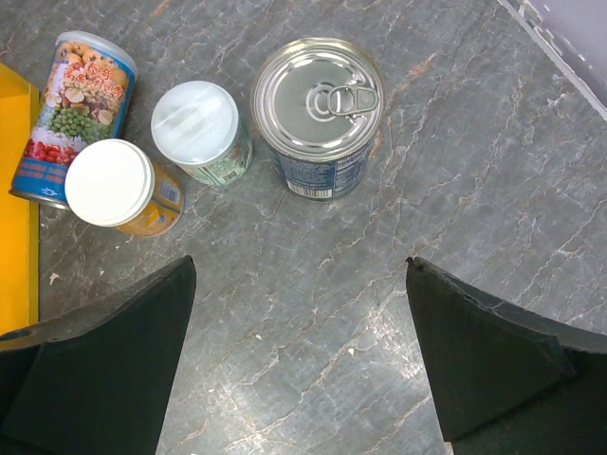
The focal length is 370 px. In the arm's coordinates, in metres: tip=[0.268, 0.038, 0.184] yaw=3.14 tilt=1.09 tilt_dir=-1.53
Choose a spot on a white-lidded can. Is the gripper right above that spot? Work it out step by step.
White-lidded can: at (199, 132)
Going straight down, the gripper lands at: (317, 289)
Offset right in the picture ~ -0.084 m
Offset up in the picture ~ 0.113 m
Picture right, in the arm's axes = (cos(yaw), sin(yaw)) = (cos(3.14), sin(3.14)) = (-1.000, 0.002)
Picture up, in the arm's axes = (-sin(yaw), cos(yaw)) = (-0.002, -1.000)
Move = offset right * picture right + offset up * picture up = -0.084 * (-1.000, 0.002) + 0.113 * (-0.002, -1.000) = (0.084, -0.113) m
Goal = tip + move = (0.268, 0.038) + (0.084, -0.113) = (0.352, -0.075) m
Distance to move = sqrt(0.084**2 + (-0.113)**2) = 0.141 m
Lined up (within 0.02 m)? 0.141 >= 0.02, so no
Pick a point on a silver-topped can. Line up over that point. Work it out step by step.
Silver-topped can: at (319, 92)
Going straight down, the gripper lands at: (317, 289)
Offset right in the picture ~ 0.007 m
Offset up in the picture ~ 0.119 m
Picture right, in the arm's axes = (cos(yaw), sin(yaw)) = (cos(3.14), sin(3.14)) = (-1.000, 0.002)
Picture up, in the arm's axes = (-sin(yaw), cos(yaw)) = (-0.002, -1.000)
Move = offset right * picture right + offset up * picture up = 0.007 * (-1.000, 0.002) + 0.119 * (-0.002, -1.000) = (-0.007, -0.119) m
Goal = tip + move = (0.268, 0.038) + (-0.007, -0.119) = (0.261, -0.081) m
Distance to move = sqrt((-0.007)**2 + (-0.119)**2) = 0.119 m
Already lined up (within 0.02 m)? 0.119 >= 0.02, so no
